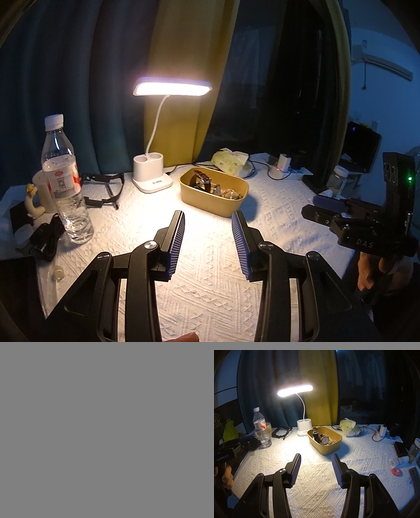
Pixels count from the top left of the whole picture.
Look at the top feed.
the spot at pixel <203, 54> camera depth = 370 mm
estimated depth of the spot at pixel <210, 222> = 341 mm
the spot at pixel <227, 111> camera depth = 695 mm
